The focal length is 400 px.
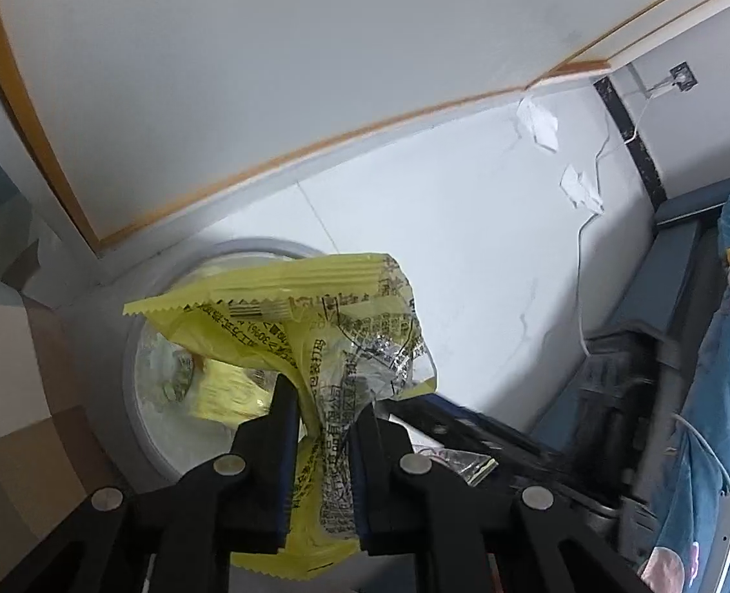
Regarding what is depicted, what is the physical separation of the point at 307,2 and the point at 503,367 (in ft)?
2.076

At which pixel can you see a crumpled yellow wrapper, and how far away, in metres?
(321, 317), 0.102 metres

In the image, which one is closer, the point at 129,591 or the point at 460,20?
the point at 129,591

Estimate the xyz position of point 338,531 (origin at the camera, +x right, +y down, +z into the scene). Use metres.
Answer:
(-0.006, 0.069, 0.102)

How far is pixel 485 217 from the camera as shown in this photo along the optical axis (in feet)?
2.294

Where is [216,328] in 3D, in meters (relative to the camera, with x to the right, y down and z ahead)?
(-0.041, 0.009, 0.105)

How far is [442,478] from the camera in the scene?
0.072 metres

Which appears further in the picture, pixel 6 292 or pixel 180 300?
pixel 6 292

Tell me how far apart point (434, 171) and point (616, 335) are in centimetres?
53.2

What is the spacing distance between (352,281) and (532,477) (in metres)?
0.125

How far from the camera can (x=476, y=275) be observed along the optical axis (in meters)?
0.665

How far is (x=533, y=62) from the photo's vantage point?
511mm

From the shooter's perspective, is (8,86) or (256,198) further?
(256,198)

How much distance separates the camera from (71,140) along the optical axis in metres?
0.149

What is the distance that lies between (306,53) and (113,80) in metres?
0.129

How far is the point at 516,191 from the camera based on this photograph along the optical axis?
29.73 inches

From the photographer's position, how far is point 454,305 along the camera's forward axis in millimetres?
636

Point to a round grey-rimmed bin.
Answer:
(134, 421)

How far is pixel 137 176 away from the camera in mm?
243
